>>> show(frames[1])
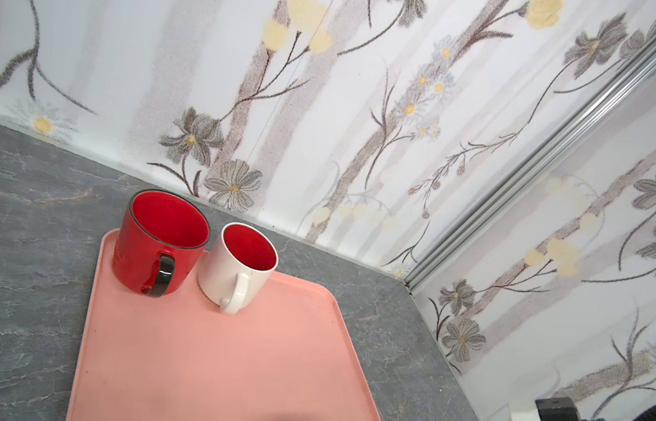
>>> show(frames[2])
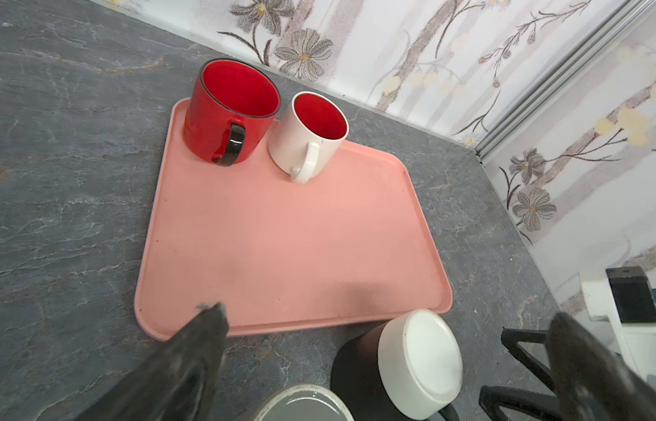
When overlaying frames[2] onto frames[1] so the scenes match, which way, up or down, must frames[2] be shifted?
down
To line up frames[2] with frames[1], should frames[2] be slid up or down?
down
